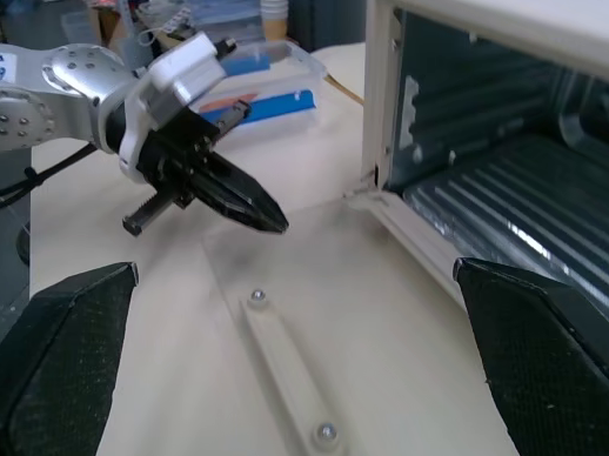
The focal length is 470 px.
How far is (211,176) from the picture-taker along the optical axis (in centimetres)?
30.5

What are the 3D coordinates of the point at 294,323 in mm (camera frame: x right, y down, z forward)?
(-7, 66, 318)

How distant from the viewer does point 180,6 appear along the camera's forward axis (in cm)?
107.9

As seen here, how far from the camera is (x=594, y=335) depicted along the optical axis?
0.067 metres

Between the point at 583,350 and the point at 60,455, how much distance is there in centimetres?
7.6

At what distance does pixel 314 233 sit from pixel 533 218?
164 millimetres

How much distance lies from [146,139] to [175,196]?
43 mm

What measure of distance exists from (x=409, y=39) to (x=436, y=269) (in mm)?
147

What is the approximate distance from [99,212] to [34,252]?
7.0 centimetres

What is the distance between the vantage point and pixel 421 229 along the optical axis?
328 mm

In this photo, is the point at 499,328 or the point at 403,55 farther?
the point at 403,55

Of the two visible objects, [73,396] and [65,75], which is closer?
[73,396]

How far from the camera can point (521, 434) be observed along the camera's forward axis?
0.257 feet

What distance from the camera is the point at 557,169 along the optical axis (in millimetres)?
366

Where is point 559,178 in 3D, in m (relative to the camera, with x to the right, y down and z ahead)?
(0.191, -0.037, 0.359)

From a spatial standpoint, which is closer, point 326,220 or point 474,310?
point 474,310

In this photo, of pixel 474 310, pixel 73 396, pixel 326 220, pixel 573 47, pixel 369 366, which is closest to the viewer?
pixel 73 396

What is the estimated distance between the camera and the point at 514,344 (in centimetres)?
8.1

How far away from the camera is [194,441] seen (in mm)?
255

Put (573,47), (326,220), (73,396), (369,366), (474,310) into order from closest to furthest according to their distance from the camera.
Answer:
1. (73,396)
2. (474,310)
3. (573,47)
4. (369,366)
5. (326,220)

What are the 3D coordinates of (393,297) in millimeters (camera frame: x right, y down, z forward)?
(63, 50, 334)

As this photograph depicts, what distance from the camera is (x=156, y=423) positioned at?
0.266 metres

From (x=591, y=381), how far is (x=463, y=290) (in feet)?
0.132
